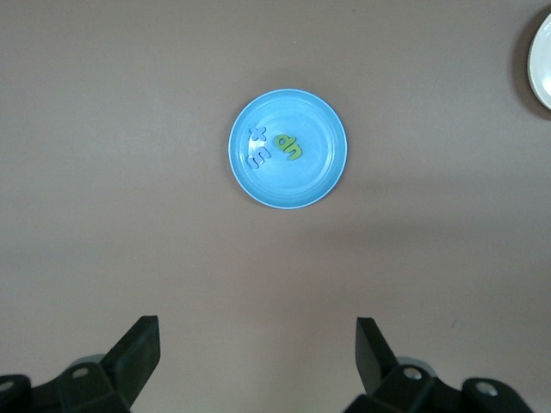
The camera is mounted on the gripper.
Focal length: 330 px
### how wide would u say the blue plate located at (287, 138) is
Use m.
approx. 0.201 m

